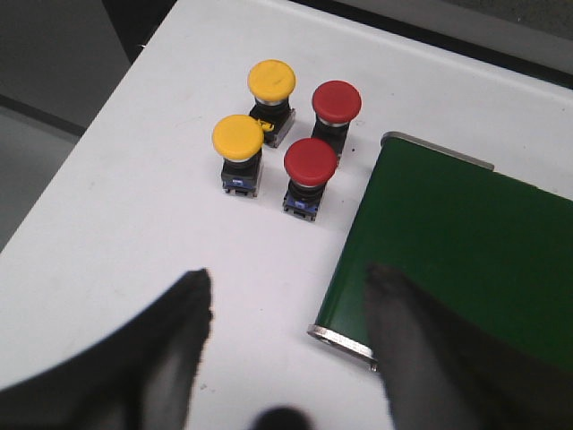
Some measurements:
(1) Is the yellow button at pixel (271, 81) narrow enough to fit between gripper fingers opened all the way to 2 cm? True or false?
Solution: False.
(2) I'm curious, is the red-capped button at pixel (311, 160) wider than 1.8 cm? True or false?
Solution: True.
(3) Going from the red-capped button at pixel (311, 160) to the yellow button at pixel (271, 81), what are the camera-frame left/right, up/down and forward/back distances? [cm] Use signs: + is left and down and forward.
Solution: [2.9, -6.5, 2.7]
(4) Given a maximum jaw aperture of 1.6 cm, is the red button at pixel (337, 102) too wide to be grasped between the jaws? True or false?
Solution: True.
